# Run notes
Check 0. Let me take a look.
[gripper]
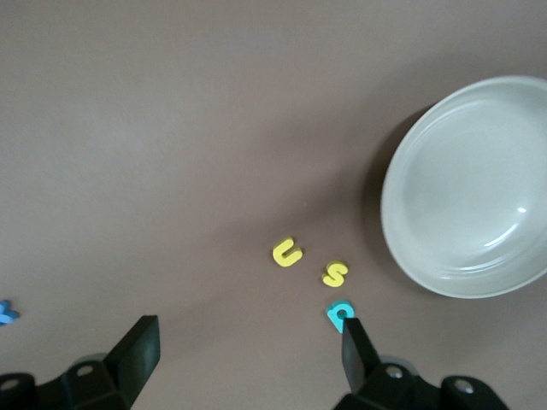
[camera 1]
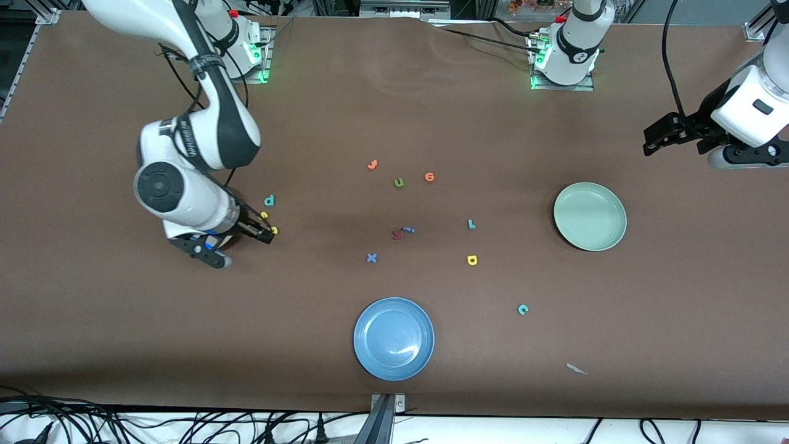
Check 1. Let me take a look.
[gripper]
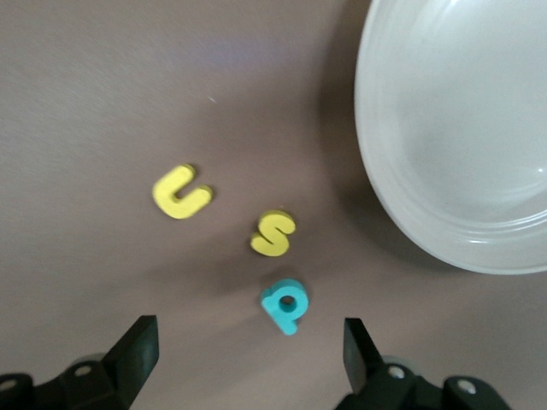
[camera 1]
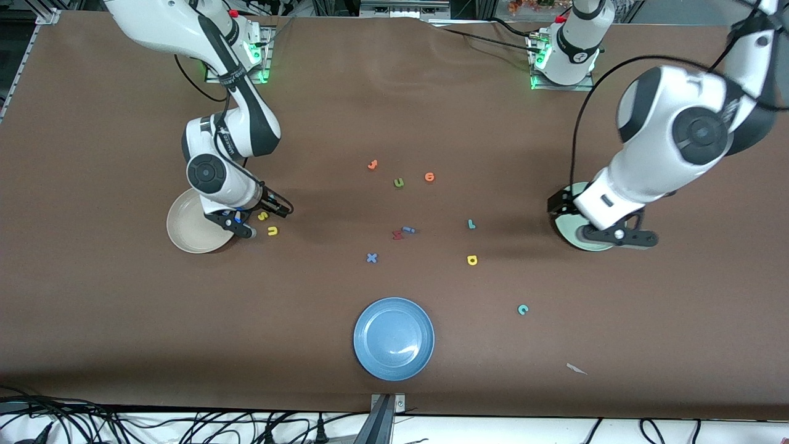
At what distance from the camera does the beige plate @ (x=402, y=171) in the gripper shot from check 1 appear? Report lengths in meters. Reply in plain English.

About 0.173 metres from the camera.

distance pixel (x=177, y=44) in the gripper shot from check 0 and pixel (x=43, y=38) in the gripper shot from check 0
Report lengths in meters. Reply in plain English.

Estimated: 0.105 metres.

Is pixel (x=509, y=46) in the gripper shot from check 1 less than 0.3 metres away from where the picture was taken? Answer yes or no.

Yes.

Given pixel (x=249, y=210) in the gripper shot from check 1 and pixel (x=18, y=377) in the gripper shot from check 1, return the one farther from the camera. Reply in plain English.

Pixel (x=249, y=210) in the gripper shot from check 1 is further.

